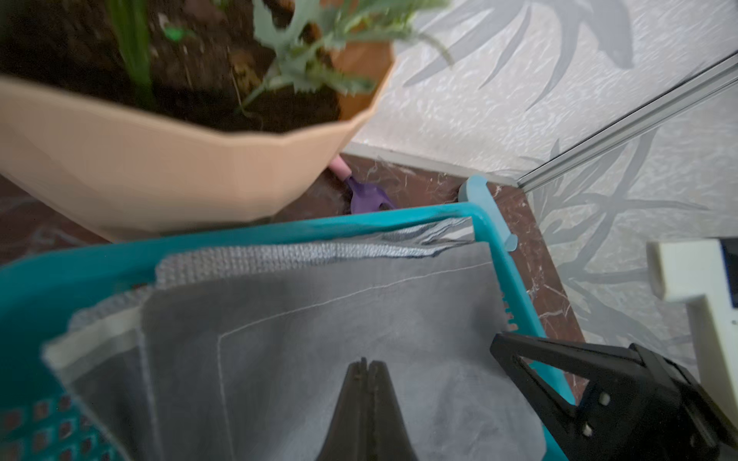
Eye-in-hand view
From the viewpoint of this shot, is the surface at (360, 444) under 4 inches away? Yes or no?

Yes

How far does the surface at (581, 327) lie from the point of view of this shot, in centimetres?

57.5 centimetres

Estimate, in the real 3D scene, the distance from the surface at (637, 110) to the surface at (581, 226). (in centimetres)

22.8 centimetres

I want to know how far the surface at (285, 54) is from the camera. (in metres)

0.132 metres

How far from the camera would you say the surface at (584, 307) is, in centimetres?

57.4 centimetres

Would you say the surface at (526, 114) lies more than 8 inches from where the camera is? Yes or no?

Yes

